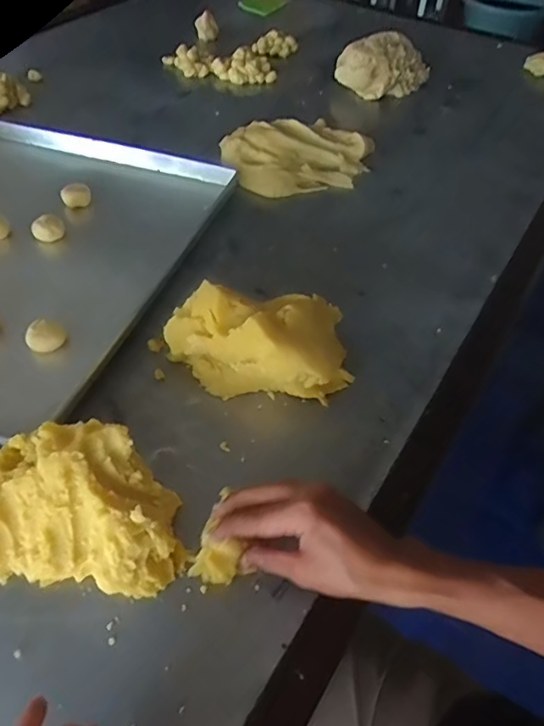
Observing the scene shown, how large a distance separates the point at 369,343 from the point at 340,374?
0.258 ft

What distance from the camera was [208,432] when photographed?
52.3cm

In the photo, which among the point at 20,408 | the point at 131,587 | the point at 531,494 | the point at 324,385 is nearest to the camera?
the point at 131,587

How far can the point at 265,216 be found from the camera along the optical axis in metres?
0.748

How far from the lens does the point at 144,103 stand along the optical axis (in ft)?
3.050

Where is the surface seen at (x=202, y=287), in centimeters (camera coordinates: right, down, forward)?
(-7.3, -7.9, 54.3)

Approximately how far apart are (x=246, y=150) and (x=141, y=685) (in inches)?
27.47

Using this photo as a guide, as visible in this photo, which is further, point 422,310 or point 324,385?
point 422,310

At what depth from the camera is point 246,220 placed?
742 millimetres

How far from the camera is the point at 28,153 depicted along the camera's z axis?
0.832 meters

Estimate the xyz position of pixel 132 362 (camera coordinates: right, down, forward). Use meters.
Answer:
(-0.153, 0.000, 0.569)

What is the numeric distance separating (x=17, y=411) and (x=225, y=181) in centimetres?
42.9

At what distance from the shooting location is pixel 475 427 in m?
1.250

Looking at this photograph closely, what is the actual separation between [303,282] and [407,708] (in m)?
0.475

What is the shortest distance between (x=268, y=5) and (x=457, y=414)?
1.098 m

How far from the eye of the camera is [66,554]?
41.9 cm

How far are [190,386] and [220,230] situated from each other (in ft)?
0.877

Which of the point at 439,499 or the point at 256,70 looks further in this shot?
the point at 439,499

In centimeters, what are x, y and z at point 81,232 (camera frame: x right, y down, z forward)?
(-25.4, -17.4, 69.0)

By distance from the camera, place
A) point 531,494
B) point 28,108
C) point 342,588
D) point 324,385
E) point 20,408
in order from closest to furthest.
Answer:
point 342,588 → point 324,385 → point 20,408 → point 28,108 → point 531,494

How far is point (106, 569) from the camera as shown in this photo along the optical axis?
0.410 m

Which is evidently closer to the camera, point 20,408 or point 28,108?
point 20,408

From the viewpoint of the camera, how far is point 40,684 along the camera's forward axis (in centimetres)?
37.9
